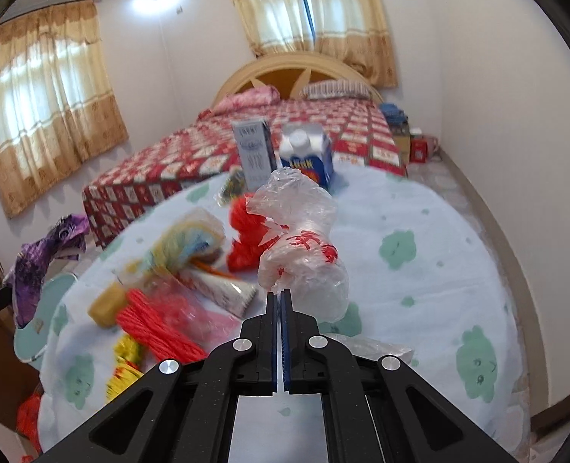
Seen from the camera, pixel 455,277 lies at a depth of 7.5 inches.
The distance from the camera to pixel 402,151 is 75.4 inches.
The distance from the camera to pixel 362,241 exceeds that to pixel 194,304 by 3.4 inches.
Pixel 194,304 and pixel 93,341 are 6.1 inches apart.
